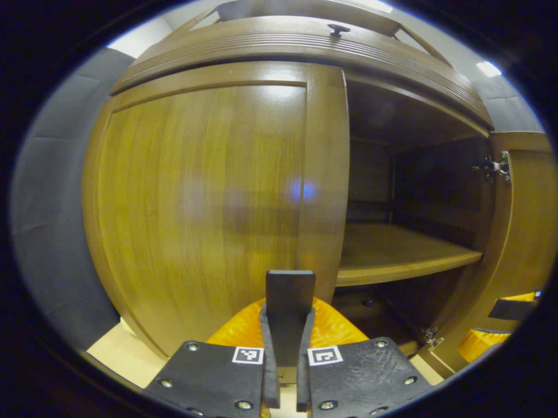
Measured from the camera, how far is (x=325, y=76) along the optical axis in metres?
0.092

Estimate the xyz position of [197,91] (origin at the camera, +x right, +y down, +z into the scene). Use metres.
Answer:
(-0.059, -0.095, 0.097)

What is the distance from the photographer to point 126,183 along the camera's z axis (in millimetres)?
109

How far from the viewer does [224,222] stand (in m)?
0.115

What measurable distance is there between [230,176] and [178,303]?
0.124 m

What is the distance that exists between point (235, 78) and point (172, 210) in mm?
111

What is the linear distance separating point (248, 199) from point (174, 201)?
50 mm

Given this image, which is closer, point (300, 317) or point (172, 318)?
point (300, 317)

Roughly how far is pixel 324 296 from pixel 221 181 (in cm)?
11.3

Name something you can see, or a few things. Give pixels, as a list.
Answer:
- small dark knob (338, 28)
- top moulding (297, 49)

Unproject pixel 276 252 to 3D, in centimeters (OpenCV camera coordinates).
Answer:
(-0.2, 3.2, 11.7)

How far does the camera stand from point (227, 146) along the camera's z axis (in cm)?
10.3

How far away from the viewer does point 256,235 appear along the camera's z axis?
116 millimetres

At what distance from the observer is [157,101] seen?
0.099m

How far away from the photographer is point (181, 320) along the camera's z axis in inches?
4.84

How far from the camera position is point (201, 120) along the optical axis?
10.0 centimetres
